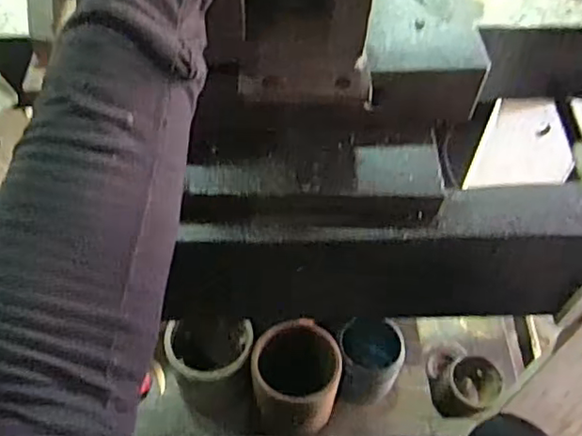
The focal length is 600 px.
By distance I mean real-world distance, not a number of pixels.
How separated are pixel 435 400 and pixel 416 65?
2.177 feet

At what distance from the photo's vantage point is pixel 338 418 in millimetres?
840

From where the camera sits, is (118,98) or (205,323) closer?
(118,98)

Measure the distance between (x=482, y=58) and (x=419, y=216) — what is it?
11.4cm

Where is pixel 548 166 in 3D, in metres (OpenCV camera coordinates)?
(0.326, -0.063, 0.786)

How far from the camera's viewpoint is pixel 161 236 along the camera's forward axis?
28.8 cm

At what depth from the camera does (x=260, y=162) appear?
430 mm

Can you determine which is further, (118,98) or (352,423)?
(352,423)

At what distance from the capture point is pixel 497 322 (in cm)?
102.0

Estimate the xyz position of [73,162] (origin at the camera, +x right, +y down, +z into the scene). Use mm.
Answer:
(-95, -24, 261)

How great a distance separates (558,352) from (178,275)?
48.6 cm

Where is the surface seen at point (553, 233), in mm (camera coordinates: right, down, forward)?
(183, 12, 429)

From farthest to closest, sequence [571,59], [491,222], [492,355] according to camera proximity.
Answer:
1. [492,355]
2. [571,59]
3. [491,222]

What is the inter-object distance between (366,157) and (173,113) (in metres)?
0.180

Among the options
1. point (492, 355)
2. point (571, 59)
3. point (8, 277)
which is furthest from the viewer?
point (492, 355)

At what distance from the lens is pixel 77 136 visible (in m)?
0.264

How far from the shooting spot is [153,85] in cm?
27.6

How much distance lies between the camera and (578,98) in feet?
2.325

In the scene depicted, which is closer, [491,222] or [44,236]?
[44,236]

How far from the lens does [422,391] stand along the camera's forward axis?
871 millimetres

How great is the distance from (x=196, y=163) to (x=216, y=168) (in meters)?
0.015

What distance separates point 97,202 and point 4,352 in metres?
0.074

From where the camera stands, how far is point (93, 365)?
25.3 centimetres
